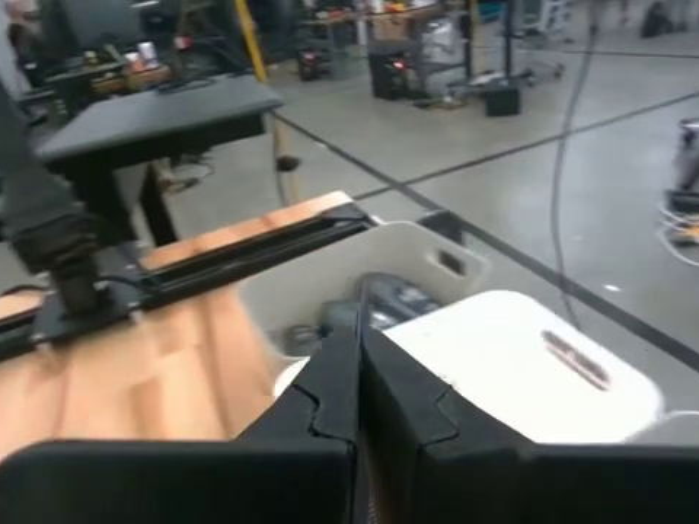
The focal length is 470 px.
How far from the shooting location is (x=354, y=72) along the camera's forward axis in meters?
6.211

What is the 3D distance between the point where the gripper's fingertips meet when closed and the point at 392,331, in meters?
0.230

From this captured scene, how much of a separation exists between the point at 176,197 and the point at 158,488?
3.709 meters

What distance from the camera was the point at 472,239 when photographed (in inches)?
94.03

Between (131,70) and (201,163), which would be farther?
(201,163)

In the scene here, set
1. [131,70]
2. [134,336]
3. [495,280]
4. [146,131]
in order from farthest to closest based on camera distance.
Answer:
[131,70] → [495,280] → [146,131] → [134,336]

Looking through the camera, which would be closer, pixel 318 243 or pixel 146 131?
pixel 318 243

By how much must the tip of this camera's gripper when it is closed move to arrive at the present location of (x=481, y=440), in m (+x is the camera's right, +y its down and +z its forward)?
(0.013, 0.003, -0.049)

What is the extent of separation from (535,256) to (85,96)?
3.324 meters

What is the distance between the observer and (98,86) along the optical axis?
3439mm

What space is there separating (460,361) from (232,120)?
705mm

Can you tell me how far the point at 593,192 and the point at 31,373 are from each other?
268.3 centimetres

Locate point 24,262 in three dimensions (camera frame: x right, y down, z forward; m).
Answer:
(-0.349, 0.001, 0.481)

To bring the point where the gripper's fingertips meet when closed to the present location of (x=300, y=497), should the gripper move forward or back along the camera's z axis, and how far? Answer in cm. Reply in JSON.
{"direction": "back", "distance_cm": 7.6}

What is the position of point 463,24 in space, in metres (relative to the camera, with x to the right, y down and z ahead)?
(1.111, -2.331, 4.697)

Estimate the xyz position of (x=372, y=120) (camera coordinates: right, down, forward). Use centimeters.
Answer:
(21.3, -138.8, 465.0)

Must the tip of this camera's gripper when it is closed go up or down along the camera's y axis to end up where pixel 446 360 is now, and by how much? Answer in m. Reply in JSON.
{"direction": "down", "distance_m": 0.047}

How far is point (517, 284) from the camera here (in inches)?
77.44

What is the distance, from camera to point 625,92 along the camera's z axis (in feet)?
13.202

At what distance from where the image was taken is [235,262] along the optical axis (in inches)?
23.91

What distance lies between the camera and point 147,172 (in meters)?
1.328

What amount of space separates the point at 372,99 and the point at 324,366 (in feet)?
18.225

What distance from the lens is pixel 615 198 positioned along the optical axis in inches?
97.65

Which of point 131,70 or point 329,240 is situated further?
point 131,70

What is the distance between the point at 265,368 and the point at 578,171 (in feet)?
9.344

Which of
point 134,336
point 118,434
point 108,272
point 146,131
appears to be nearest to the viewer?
point 118,434

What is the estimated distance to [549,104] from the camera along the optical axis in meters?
4.161
